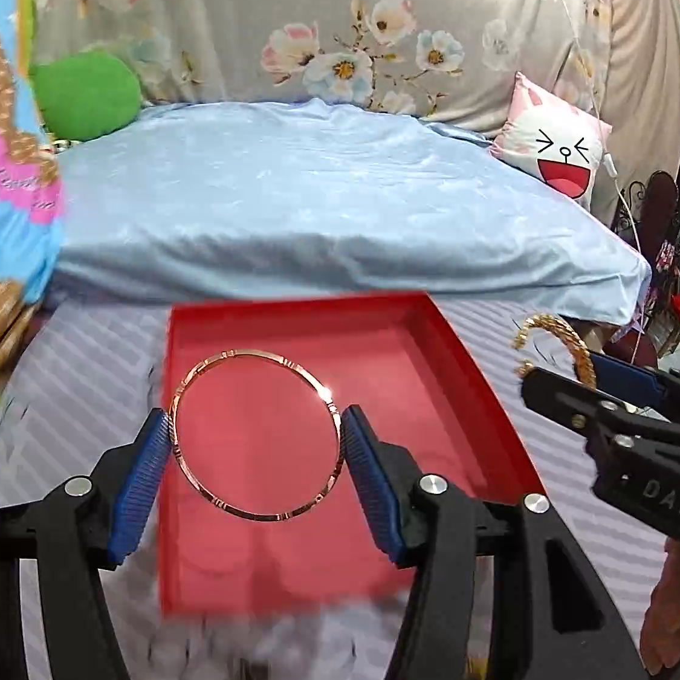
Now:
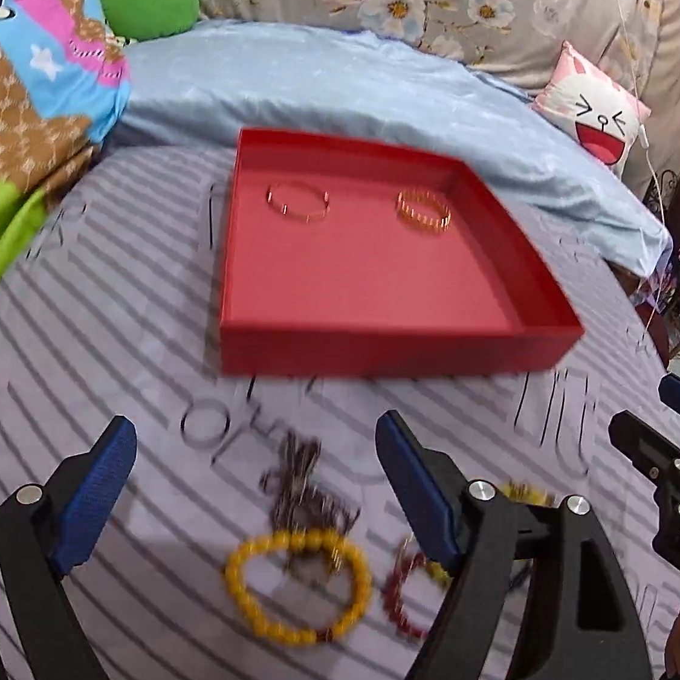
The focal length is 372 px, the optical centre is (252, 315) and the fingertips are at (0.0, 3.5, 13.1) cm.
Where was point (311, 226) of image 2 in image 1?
[254, 409]
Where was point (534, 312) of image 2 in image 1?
[494, 462]
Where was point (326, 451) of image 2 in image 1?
[281, 667]
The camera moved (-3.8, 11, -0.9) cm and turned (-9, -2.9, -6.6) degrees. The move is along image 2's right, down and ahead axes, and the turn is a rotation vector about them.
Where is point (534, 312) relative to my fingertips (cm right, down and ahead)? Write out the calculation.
In image 1: (494, 462)
Lens distortion: too large to triangulate
Estimated depth: about 22.8 cm
Right of the camera: about 21.8 cm
Down from the camera: about -0.3 cm
Offset = (right, down, depth) - fingertips = (21.8, -0.3, 22.8) - (0.0, 3.5, 13.1) = (21.8, -3.8, 9.7) cm
Would the fingertips close on that exact spot? no
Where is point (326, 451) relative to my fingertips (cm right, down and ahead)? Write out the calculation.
In image 1: (281, 667)
Lens distortion: too large to triangulate
Estimated depth: about 17.9 cm
Right of the camera: about 3.8 cm
Down from the camera: about 7.0 cm
Offset = (right, down, depth) - fingertips = (3.8, 7.0, 17.9) - (0.0, 3.5, 13.1) = (3.8, 3.5, 4.8) cm
Would the fingertips close on that exact spot? no
